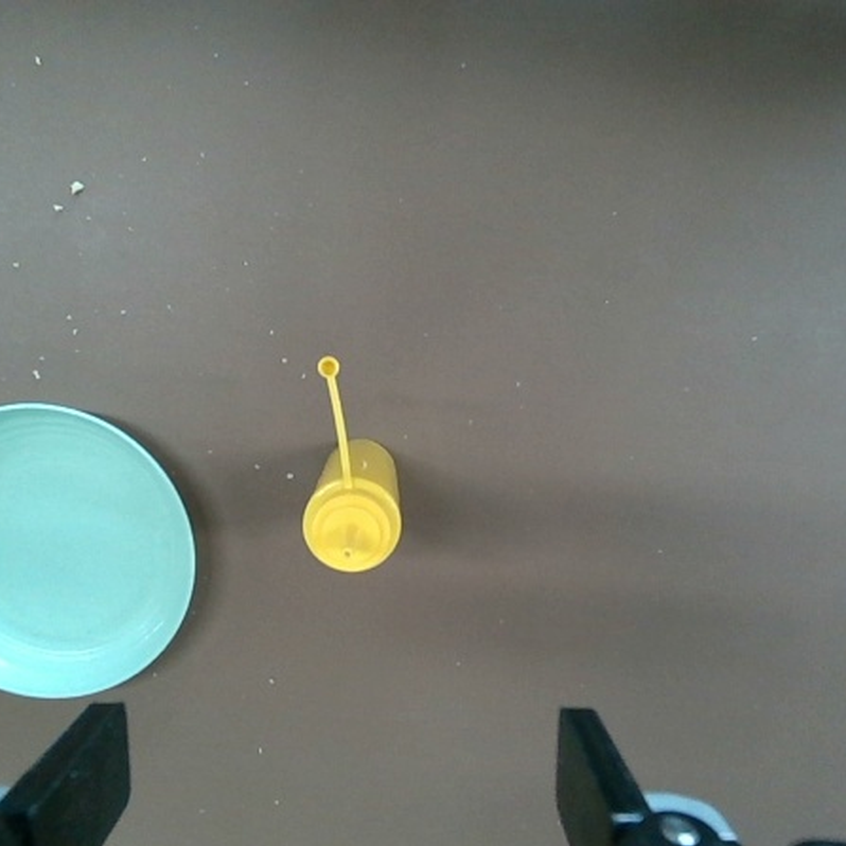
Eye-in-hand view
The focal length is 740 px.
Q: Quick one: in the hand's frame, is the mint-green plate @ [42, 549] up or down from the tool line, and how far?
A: 4.1cm down
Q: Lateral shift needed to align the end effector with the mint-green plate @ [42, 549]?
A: 22.7cm left
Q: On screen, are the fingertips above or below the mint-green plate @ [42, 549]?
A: below
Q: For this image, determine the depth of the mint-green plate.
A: 49.4cm
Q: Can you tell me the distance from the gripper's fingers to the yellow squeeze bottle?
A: 18.7cm
